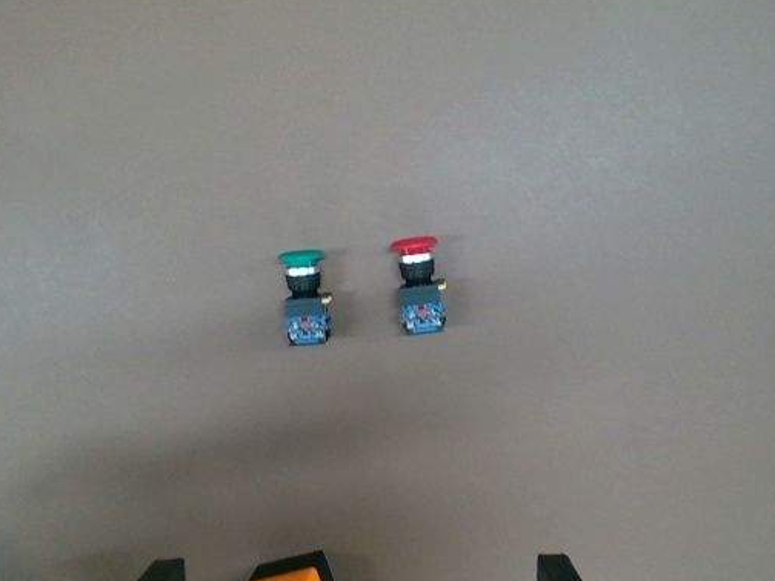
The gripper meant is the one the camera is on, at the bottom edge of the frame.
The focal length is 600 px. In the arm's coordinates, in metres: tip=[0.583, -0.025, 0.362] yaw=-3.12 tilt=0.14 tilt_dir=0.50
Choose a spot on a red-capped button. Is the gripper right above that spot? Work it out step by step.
Red-capped button: pixel (414, 246)
Where the gripper would land: (438, 342)
Error right in the picture ~ -0.016 m
Error up in the picture ~ 0.082 m
Picture right, in the arm's axes = (cos(yaw), sin(yaw)) = (cos(-3.12), sin(-3.12)) = (-1.000, -0.022)
Picture up, in the arm's axes = (-sin(yaw), cos(yaw)) = (0.022, -1.000)
Move = error right * picture right + error up * picture up = -0.016 * (-1.000, -0.022) + 0.082 * (0.022, -1.000) = (0.018, -0.082) m
New position = tip + move = (0.583, -0.025) + (0.018, -0.082) = (0.601, -0.107) m
Length of the move = sqrt(0.018**2 + (-0.082)**2) = 0.084 m
Lined up (within 0.02 m)? 0.084 >= 0.02, so no
